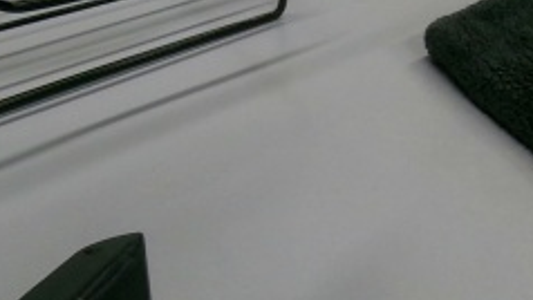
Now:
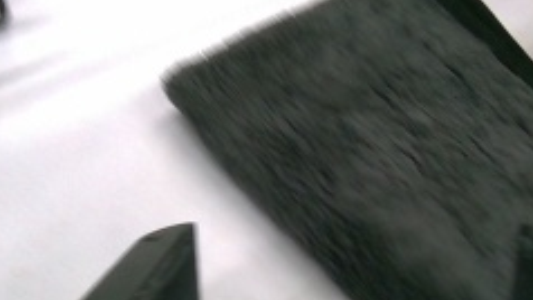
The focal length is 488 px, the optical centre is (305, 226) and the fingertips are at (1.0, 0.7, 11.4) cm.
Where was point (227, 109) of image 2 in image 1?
[483, 45]
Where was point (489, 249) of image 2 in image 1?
out of view
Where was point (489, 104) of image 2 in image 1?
out of view
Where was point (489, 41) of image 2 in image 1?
out of view
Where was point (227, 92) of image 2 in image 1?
[480, 35]
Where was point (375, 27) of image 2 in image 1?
out of view
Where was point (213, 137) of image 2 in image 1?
[473, 67]
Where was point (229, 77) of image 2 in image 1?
[478, 26]
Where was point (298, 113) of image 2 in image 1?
out of view
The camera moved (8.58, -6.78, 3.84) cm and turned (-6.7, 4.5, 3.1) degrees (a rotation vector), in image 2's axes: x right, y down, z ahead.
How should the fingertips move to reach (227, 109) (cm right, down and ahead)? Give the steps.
Same point in image 1: (483, 45)
Lens distortion: small
Without the rotation = (483, 45) rotated by (6.7, -4.5, -3.1) degrees = (437, -26)
Parallax in x = 437 - 227 = 210 px
Pixels from centre = 437 - 305 = 132 px
Depth = (focal length * move right - pixels from centre * move ahead) / parallax = (488 * 8.58 - 132 * 3.84) / 210 = (4187.04 - 506.88) / 210 = 3680.16 / 210 = 17.5 cm
Right of the camera = (x - centre x) * depth / focal length = (227 - 305) * 17.5 / 488 = -2.8 cm
Down from the camera = (y - centre y) * depth / focal length = (109 - 226) * 17.5 / 488 = -4.2 cm
From the fingertips = (right, down, depth) - fingertips = (-2.8, -4.2, 17.5) - (1.0, 0.7, 11.4) = (-3.8, -4.9, 6.1) cm
Is that point where the fingertips would close? no
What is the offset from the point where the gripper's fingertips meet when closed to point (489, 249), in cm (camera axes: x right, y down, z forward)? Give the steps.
Same point in image 1: out of view, so can't triangulate
Estimated depth: about 16.4 cm
Right of the camera = (x - centre x) * depth / focal length = (489 - 305) * 16.4 / 488 = 6.2 cm
Down from the camera = (y - centre y) * depth / focal length = (249 - 226) * 16.4 / 488 = 0.8 cm
From the fingertips = (right, down, depth) - fingertips = (6.2, 0.8, 16.4) - (1.0, 0.7, 11.4) = (5.2, 0.1, 5.0) cm
Is that point where the fingertips would close? no
